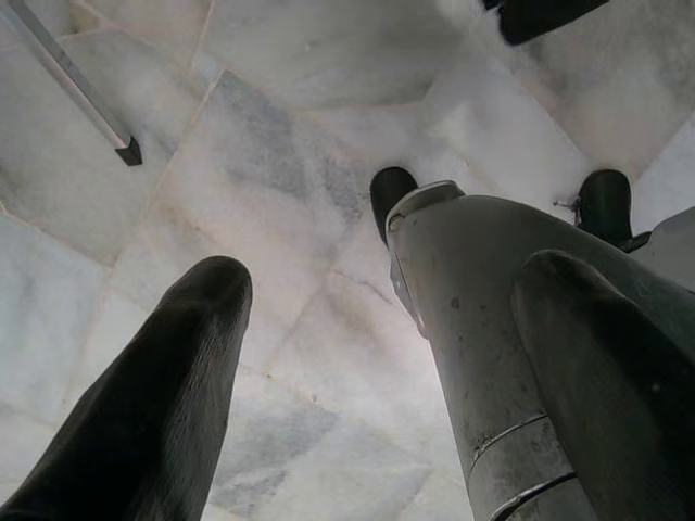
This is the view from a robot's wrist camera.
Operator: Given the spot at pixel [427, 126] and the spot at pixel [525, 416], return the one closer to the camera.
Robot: The spot at pixel [525, 416]
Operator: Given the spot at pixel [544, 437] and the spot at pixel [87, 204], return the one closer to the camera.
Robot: The spot at pixel [544, 437]
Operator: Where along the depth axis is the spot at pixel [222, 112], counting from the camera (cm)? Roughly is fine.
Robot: Approximately 56 centimeters
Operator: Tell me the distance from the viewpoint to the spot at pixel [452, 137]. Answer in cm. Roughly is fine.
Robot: Approximately 57 centimeters
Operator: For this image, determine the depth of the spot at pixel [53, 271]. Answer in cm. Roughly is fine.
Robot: Approximately 61 centimeters
